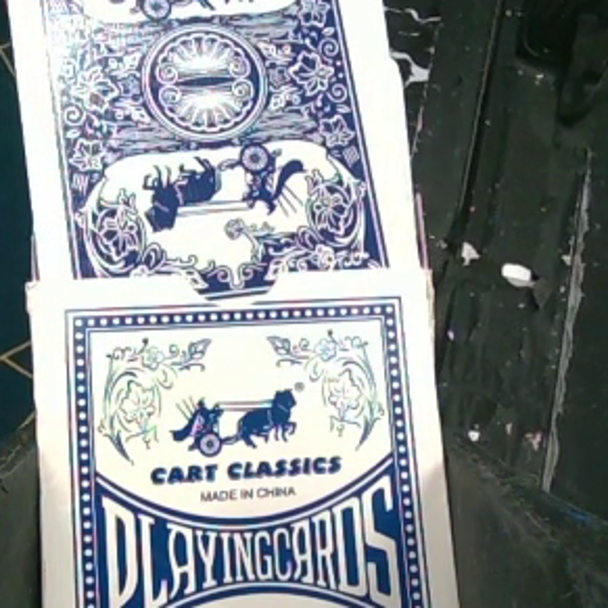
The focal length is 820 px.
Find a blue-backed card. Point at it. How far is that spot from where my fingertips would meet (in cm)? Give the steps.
Where the fingertips would meet: at (250, 447), depth ≈ 14.9 cm
Blue-backed card: at (199, 36), depth ≈ 14.3 cm
Ahead = object depth - fingertip depth = 14.3 - 14.9 = -0.6 cm
Right of the fingertips ≈ -0.9 cm
Down from the fingertips ≈ -7.3 cm
Total distance = √(ahead² + right² + down²) = √((-0.6)² + (-0.9)² + (-7.3)²) = 7.4 cm
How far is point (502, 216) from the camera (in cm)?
44.6
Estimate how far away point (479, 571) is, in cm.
11.4
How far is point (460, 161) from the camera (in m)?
0.449
